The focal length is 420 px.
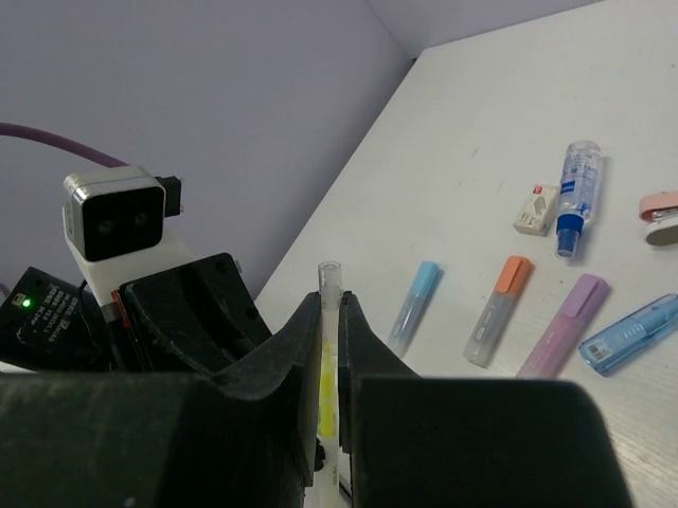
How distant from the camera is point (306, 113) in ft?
2.65

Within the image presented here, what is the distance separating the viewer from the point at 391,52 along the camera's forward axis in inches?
34.91

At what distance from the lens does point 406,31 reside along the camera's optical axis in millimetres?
837

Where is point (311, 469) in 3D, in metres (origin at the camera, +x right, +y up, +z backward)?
(-0.008, -0.047, -0.088)

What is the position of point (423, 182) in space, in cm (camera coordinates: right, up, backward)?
(11.1, 10.1, -61.5)

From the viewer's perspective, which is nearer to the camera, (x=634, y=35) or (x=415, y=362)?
(x=415, y=362)

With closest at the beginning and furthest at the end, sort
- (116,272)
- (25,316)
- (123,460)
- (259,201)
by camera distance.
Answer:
1. (123,460)
2. (116,272)
3. (25,316)
4. (259,201)

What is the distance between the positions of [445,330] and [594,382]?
15.3 centimetres

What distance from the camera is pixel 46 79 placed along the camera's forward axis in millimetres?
587

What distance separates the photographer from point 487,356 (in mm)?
398

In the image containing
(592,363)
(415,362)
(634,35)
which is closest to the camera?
(592,363)

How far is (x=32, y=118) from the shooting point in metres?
0.59

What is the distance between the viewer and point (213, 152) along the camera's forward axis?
28.74 inches

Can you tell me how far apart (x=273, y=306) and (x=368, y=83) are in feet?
1.65

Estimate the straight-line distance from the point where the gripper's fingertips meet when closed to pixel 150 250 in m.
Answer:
0.13

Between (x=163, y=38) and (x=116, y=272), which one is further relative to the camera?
(x=163, y=38)

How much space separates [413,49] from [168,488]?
0.96 metres

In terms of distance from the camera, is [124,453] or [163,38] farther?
[163,38]

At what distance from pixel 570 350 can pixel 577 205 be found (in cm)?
13.8

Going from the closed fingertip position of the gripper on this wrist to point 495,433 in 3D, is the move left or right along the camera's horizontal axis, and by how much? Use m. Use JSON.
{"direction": "right", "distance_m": 0.017}

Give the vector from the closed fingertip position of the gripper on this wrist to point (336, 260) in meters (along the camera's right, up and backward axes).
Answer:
(-0.013, 0.003, -0.509)

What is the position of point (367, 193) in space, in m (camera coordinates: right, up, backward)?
(0.032, 0.098, -0.705)

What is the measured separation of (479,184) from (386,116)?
0.34m

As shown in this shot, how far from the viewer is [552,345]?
0.35 m

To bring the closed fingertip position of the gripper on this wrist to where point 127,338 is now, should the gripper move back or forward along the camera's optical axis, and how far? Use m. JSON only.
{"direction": "forward", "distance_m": 0.061}

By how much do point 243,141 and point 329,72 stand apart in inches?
8.98

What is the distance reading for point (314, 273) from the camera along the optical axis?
0.68 meters
